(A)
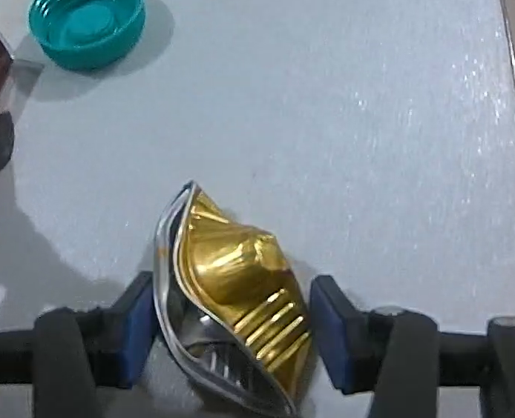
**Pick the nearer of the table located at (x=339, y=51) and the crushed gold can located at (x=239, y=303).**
The crushed gold can, it seems.

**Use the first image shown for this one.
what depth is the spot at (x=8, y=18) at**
Roughly 9 inches from the viewpoint.

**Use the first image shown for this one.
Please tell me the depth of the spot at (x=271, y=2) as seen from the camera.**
The depth is 9 inches.

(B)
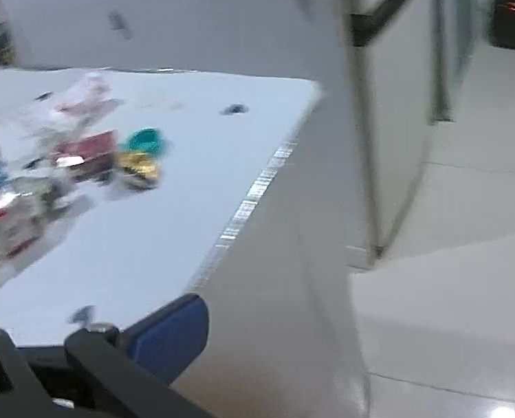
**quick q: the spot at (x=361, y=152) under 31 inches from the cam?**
no

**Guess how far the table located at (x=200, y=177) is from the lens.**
I'd estimate 23 inches.

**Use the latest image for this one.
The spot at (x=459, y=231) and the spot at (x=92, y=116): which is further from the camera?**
The spot at (x=459, y=231), by depth.

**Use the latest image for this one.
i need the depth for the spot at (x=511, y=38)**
The depth is 80 inches.

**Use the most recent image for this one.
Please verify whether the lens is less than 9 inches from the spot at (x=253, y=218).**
no

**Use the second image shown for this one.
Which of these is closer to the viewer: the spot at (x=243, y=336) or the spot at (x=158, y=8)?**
The spot at (x=243, y=336), by the look of it.

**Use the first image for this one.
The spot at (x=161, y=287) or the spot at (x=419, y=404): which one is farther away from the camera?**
I think the spot at (x=161, y=287).

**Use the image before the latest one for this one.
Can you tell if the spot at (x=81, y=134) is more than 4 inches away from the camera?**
yes

